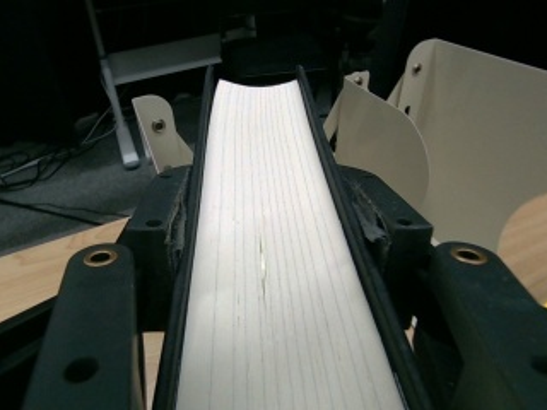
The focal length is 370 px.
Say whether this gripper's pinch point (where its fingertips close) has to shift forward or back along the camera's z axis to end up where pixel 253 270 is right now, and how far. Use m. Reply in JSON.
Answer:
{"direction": "back", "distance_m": 0.035}

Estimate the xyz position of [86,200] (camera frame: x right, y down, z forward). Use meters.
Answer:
(-0.752, -0.017, 1.423)

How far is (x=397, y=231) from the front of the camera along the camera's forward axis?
71mm

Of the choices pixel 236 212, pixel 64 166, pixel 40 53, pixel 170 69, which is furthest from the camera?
pixel 170 69

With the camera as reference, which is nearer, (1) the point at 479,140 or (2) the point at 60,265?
(1) the point at 479,140

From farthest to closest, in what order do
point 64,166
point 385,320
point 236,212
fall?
point 64,166 > point 236,212 > point 385,320

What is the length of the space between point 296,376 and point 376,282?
0.023 metres

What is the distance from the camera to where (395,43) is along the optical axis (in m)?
1.318

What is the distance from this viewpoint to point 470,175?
12.35 inches

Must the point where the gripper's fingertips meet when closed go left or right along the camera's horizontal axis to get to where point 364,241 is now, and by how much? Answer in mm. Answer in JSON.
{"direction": "right", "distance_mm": 19}

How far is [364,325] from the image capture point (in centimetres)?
6.8

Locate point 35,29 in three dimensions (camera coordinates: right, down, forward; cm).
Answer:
(-83.2, -61.3, 121.4)

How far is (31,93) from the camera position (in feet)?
4.561

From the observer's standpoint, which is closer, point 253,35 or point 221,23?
point 221,23

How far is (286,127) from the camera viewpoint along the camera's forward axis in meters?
0.122

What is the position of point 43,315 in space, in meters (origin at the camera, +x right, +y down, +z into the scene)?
(-0.039, 0.019, 0.059)

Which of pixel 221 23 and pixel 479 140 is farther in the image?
pixel 221 23

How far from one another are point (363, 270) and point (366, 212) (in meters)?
0.015

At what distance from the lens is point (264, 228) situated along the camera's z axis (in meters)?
0.085

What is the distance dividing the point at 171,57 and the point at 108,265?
1.948 m

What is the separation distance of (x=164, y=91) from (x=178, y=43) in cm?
35.7

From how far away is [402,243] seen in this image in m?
0.072

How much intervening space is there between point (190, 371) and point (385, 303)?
36mm

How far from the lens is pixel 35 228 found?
1296 mm

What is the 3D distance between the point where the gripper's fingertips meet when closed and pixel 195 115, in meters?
1.975

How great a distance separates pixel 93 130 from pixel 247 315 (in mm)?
2026

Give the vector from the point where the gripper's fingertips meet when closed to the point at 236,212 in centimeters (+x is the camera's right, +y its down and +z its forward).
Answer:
(-0.8, 0.0, -2.4)
